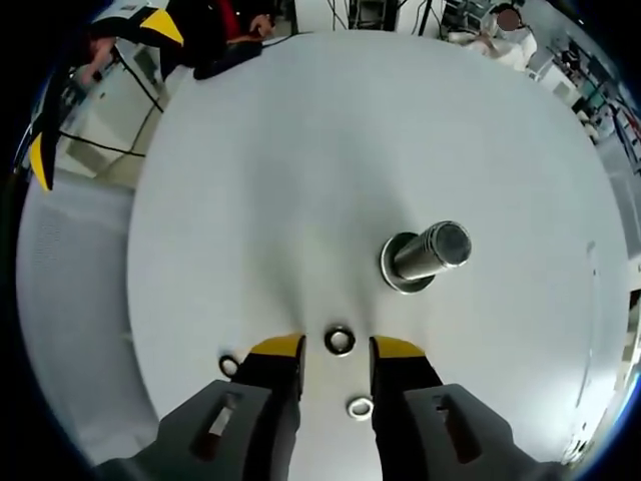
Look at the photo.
**Question:** Can you estimate how far pixel (352,352) is from the upright bolt at (427,252)?
**Answer:** Around 83 mm, point to point.

**Question:** Now determine: pixel (328,337) or the upright bolt at (427,252), which is farther from the camera?
**Answer:** Pixel (328,337) is the farther one.

**Question:** I wonder if pixel (384,177) is further away from the camera than pixel (457,290).
**Answer:** Yes.

**Question:** I wonder if pixel (265,102) is further away from the camera than pixel (361,318).
**Answer:** Yes.

**Question:** Distance of pixel (445,102) from the lens?
**Answer:** Somewhere near 169 mm.

**Question:** Is pixel (352,352) more than 300 mm from where the picture was taken?
**Answer:** No.

